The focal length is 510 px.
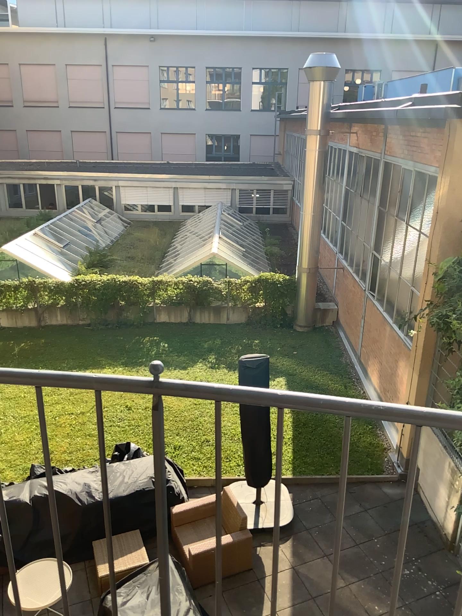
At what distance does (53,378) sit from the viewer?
1.04m

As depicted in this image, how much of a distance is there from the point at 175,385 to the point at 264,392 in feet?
0.59

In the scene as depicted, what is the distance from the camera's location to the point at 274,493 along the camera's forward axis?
1.06 metres

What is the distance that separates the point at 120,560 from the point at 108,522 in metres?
0.10

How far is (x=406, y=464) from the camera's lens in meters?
1.00

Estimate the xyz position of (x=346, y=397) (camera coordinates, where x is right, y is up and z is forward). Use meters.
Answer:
(0.36, -0.28, 1.61)

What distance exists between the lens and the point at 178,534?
1151mm

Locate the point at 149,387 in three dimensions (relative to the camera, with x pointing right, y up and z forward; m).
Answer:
(-0.17, -0.16, 1.02)

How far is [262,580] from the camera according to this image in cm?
113

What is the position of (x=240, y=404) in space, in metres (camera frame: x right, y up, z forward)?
(0.02, -0.19, 1.01)

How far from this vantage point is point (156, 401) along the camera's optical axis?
104 centimetres

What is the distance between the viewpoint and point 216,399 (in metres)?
1.04

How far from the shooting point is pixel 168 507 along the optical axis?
1138 millimetres

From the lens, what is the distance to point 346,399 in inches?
37.6
